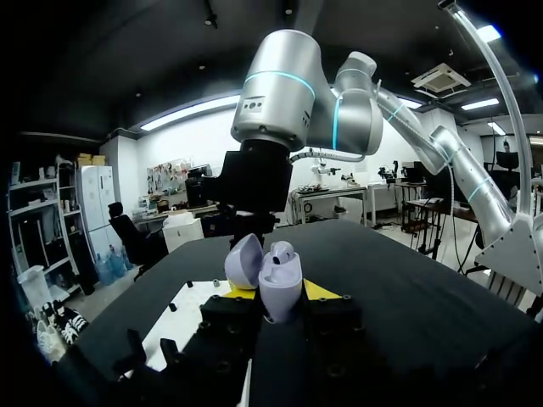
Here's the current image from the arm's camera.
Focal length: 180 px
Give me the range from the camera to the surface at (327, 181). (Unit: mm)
2730
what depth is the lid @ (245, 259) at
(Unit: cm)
10.3
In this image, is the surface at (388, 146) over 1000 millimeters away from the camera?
yep
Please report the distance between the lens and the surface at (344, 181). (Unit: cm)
253.3
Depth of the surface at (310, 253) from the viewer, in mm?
435
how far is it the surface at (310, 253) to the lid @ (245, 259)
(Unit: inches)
13.8
